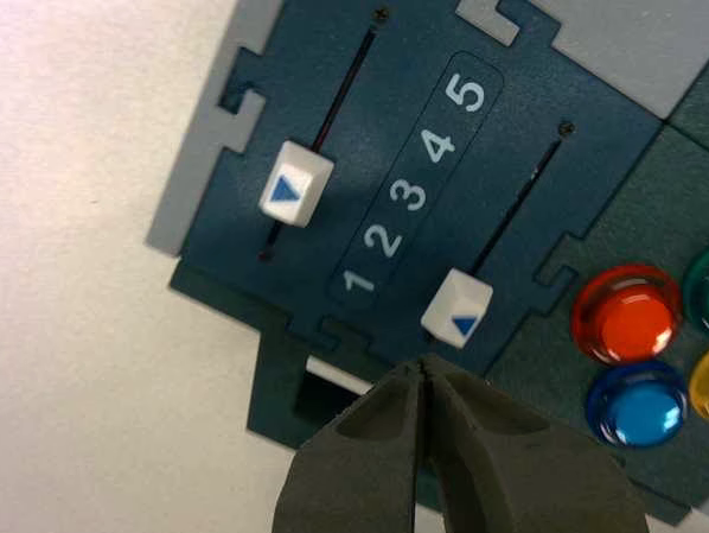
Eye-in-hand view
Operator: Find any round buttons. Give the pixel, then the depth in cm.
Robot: (627,316), 14.9 centimeters
